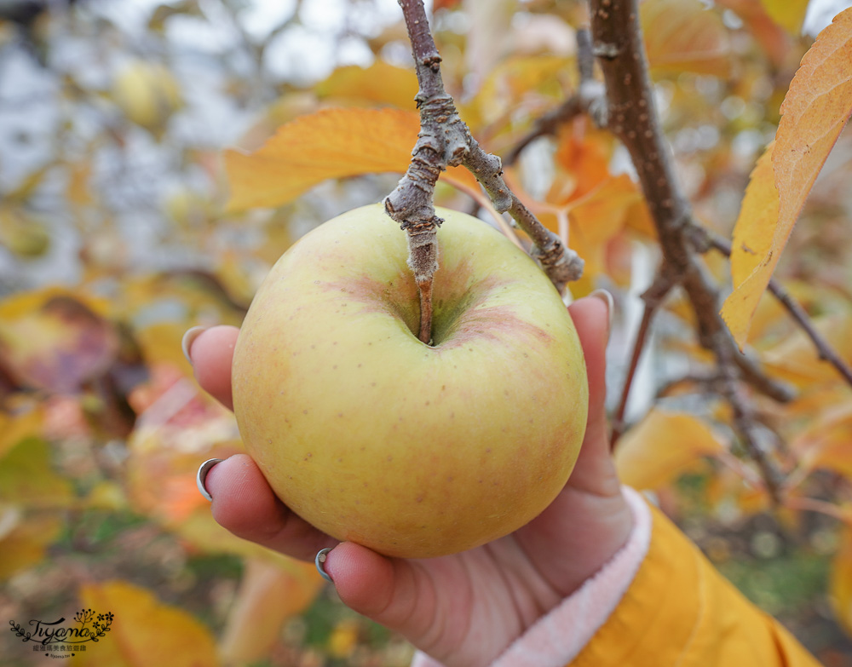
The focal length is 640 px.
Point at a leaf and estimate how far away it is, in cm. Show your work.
Location: (325, 154)
Edge pixels: (228, 175), (419, 130)
Apparent size = √((419 - 228)² + (175 - 130)²) = 196 px
Physical size ≈ 5.3 cm
Depth = focal length × physical size / apparent size = 640 × 5.3 / 196 = 17.3 cm
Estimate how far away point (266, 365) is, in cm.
14.4
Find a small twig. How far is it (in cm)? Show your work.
Location: (638, 348)
Edge pixels: (611, 449), (662, 272)
Apparent size = √((662 - 611)² + (449 - 272)²) = 184 px
Physical size ≈ 6.8 cm
Depth = focal length × physical size / apparent size = 640 × 6.8 / 184 = 23.7 cm
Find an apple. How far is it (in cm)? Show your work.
Location: (408, 393)
Edge pixels: (247, 314), (574, 460)
Apparent size = √((574 - 247)² + (460 - 314)²) = 358 px
Physical size ≈ 8.0 cm
Depth = focal length × physical size / apparent size = 640 × 8.0 / 358 = 14.3 cm
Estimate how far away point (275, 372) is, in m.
0.14
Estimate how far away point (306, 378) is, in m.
0.14
